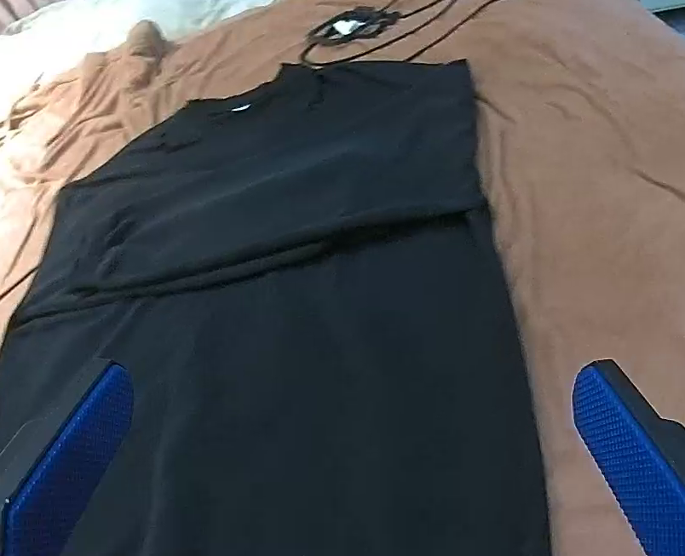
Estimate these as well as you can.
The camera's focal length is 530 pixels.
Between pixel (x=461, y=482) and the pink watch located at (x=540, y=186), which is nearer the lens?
The camera can't see the pink watch from here.
